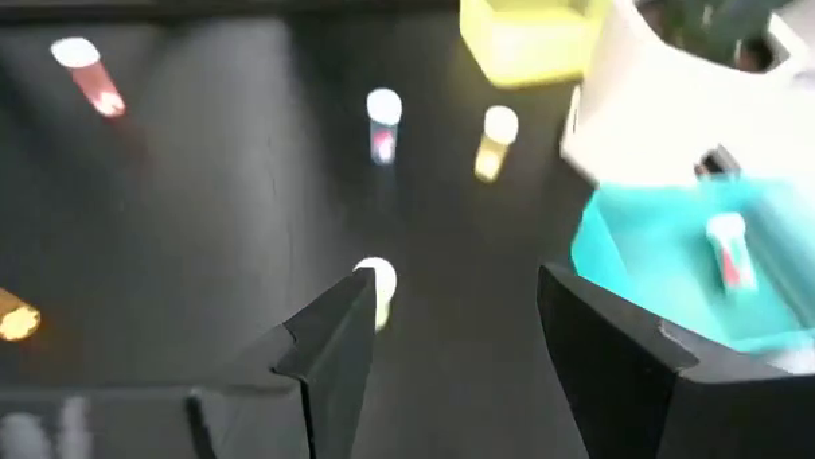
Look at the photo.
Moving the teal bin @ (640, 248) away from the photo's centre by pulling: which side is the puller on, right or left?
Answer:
Right
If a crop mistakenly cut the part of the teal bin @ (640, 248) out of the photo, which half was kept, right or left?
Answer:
Left
